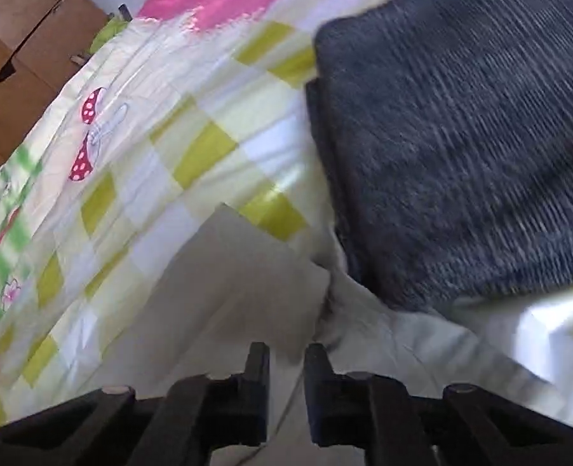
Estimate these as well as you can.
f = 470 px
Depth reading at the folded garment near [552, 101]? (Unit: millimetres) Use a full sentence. The photo places the folded garment near [552, 101] at a depth of 164 mm.
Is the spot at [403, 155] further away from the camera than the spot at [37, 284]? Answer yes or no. No
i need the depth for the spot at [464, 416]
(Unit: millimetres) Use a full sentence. The depth of the spot at [464, 416] is 73 mm.
